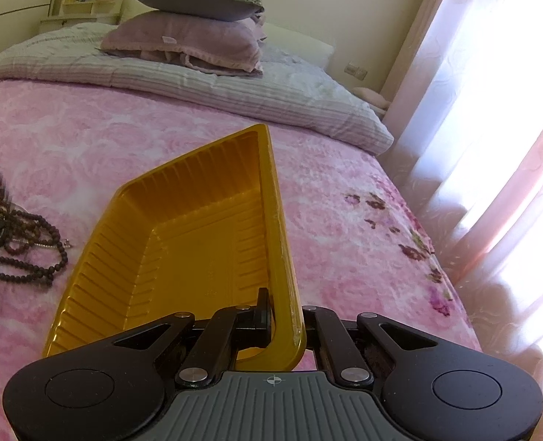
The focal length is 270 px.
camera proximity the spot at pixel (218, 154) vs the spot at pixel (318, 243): The spot at pixel (218, 154).
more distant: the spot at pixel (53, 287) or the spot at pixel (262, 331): The spot at pixel (53, 287).
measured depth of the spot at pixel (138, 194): 28 cm.
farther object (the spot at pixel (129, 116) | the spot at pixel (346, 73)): The spot at pixel (346, 73).
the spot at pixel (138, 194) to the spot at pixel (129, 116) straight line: 38 cm.
